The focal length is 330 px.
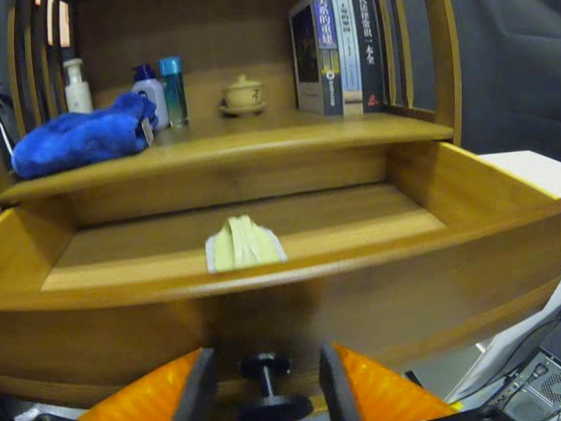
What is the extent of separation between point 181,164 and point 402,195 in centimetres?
32.4

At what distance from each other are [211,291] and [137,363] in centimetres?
7.6

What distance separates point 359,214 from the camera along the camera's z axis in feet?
1.389

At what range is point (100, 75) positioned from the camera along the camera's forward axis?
55.7cm

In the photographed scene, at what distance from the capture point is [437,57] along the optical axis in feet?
1.082

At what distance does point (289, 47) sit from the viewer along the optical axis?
61.6 cm

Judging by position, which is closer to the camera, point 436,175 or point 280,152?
point 280,152

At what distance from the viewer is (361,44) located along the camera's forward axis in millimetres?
454

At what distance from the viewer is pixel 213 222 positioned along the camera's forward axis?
434mm

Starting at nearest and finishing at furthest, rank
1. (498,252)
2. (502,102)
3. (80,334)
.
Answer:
1. (80,334)
2. (498,252)
3. (502,102)

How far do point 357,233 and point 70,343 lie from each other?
324mm

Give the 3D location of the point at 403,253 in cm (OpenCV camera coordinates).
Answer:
(5.9, 2.3, 14.7)

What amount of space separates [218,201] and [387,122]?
0.907 ft

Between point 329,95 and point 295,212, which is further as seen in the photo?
point 329,95

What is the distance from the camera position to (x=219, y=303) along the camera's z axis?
0.138 metres

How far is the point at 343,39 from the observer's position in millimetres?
446

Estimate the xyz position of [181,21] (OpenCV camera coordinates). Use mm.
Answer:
(-199, -456, 545)

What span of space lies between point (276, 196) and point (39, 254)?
35.4 centimetres

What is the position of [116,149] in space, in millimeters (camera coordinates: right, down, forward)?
(-189, -84, 339)

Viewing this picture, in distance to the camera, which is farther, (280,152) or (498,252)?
(280,152)

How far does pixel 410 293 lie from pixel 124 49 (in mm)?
704

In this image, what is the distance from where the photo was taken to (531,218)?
0.163m

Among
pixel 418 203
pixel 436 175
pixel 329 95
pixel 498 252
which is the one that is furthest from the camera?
pixel 329 95
